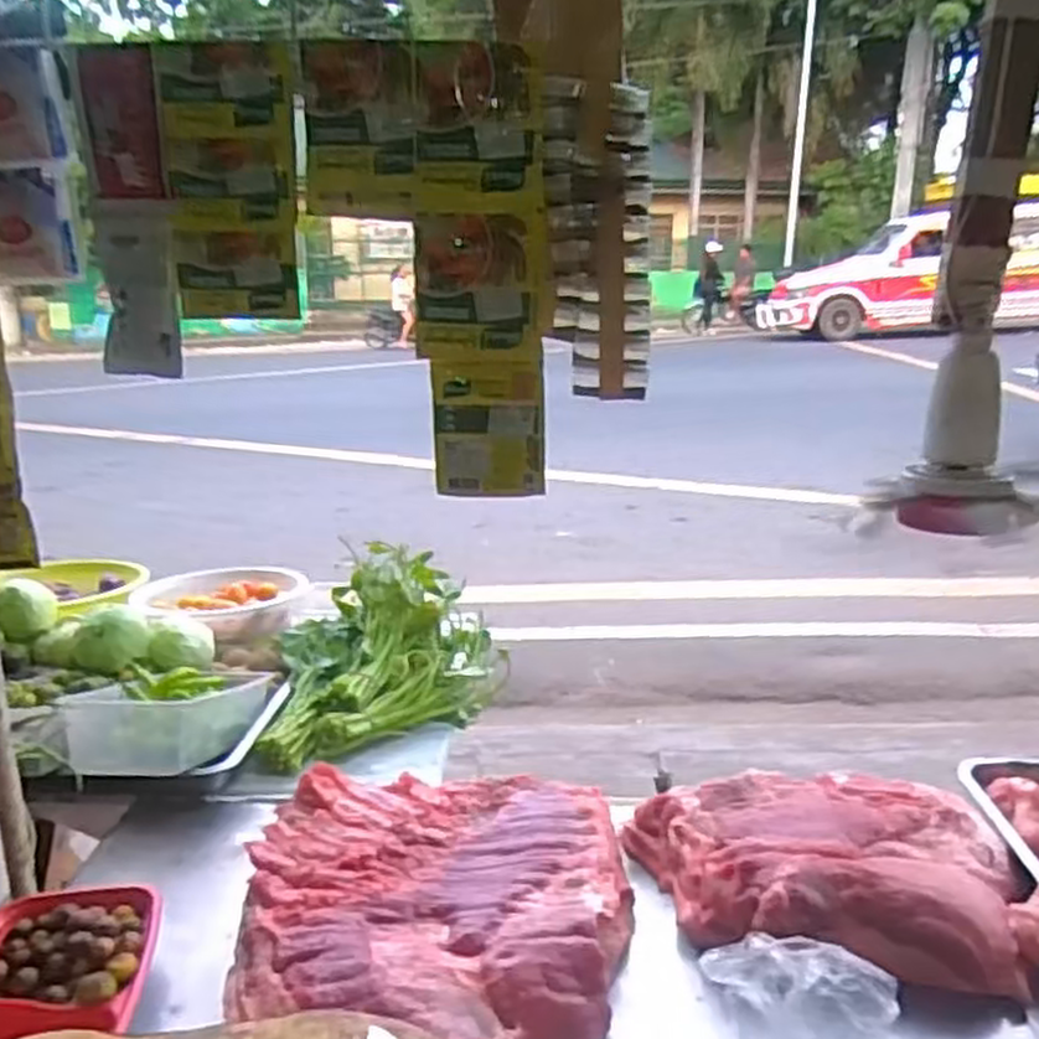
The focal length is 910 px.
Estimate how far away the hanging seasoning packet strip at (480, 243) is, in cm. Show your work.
Endpoints: (480, 42), (480, 498)
Physical size ≈ 33.9 cm
Size in the image = 498 - 42 = 456 px
Distance from the camera = focal length × physical size / size in the image = 910 × 33.9 / 456 = 67.7 cm
